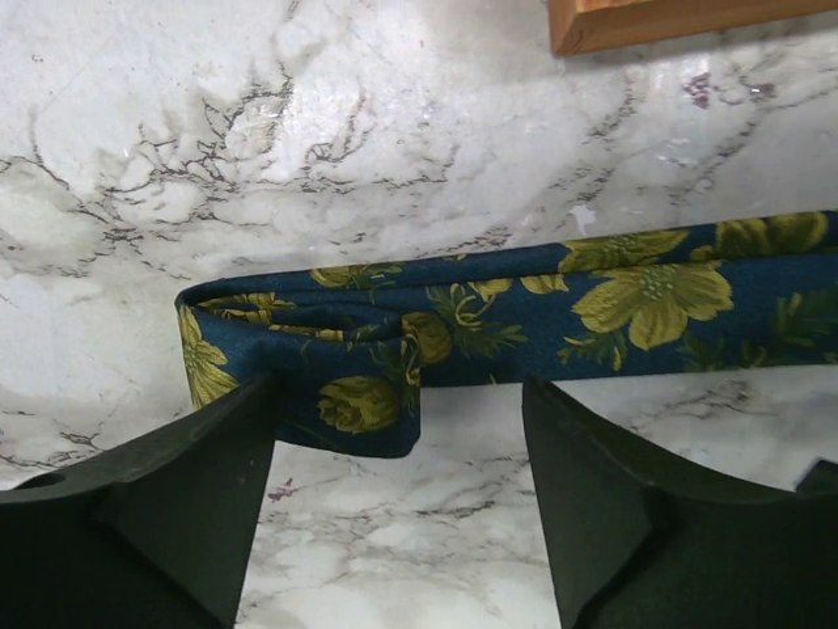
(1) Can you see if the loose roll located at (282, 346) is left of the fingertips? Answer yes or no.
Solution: yes
